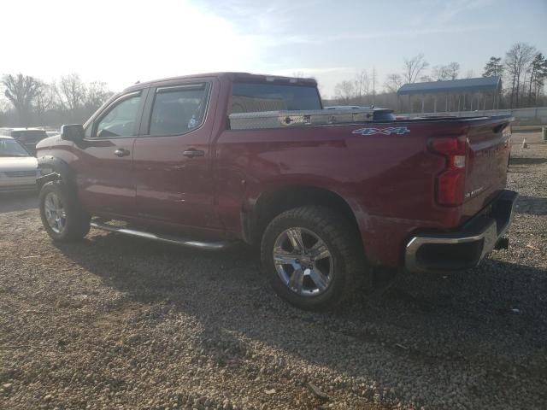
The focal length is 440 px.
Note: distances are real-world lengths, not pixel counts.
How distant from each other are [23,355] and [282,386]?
6.23ft

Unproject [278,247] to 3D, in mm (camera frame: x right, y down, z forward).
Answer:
(40, 362, 3758)

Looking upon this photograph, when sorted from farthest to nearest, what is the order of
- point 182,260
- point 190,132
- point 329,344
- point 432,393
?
point 182,260 → point 190,132 → point 329,344 → point 432,393

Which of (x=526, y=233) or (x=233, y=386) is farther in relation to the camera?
(x=526, y=233)

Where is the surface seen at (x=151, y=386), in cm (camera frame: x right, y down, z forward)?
(-76, 113, 274)

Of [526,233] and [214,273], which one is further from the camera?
[526,233]

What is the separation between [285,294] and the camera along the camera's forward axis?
148 inches

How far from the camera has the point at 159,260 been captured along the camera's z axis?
5137mm

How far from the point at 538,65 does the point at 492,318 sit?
210ft

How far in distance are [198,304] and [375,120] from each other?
2172mm

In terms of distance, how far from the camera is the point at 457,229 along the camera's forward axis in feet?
9.75

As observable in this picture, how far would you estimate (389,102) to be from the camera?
58812 millimetres

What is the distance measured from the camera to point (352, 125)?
10.5 feet

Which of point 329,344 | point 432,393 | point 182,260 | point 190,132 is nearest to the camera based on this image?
point 432,393

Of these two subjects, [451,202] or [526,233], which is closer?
[451,202]

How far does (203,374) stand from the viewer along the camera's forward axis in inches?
112

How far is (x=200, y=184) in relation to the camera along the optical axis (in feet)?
13.7

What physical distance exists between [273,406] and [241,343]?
29.0 inches

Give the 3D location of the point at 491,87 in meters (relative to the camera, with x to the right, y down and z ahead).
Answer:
(20.15, -10.85, 40.56)

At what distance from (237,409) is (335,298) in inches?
50.5

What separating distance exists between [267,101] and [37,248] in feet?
12.2

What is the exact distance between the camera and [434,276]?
14.2ft

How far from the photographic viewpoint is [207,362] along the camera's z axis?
2.99 m
